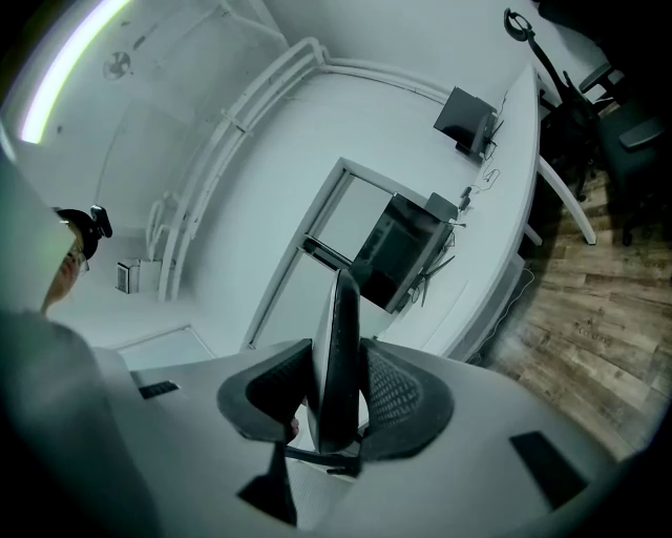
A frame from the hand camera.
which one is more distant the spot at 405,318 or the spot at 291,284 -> spot at 291,284
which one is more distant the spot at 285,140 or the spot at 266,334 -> spot at 266,334
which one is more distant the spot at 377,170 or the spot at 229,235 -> spot at 229,235
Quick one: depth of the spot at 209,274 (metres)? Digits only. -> 1.54
